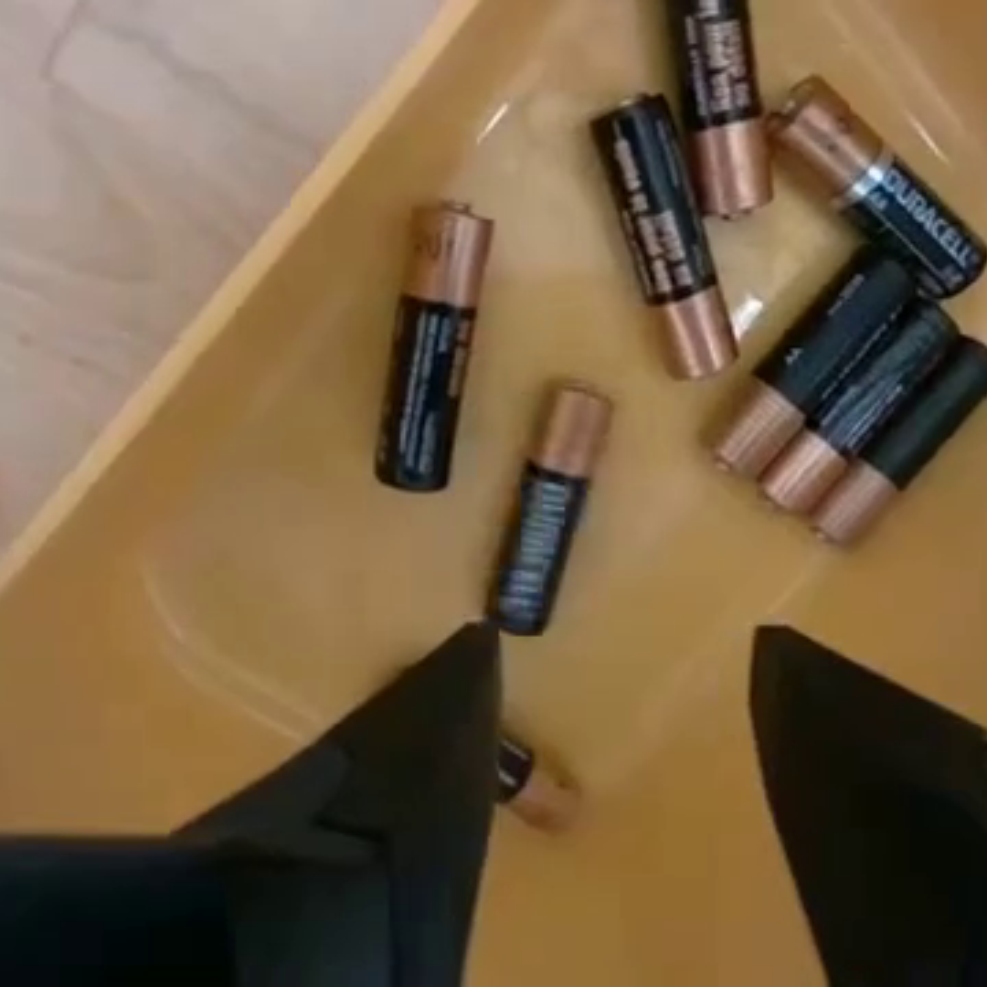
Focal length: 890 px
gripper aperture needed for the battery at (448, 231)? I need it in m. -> 0.013 m
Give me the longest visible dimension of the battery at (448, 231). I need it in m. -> 0.049 m
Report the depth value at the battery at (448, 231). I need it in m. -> 0.145 m
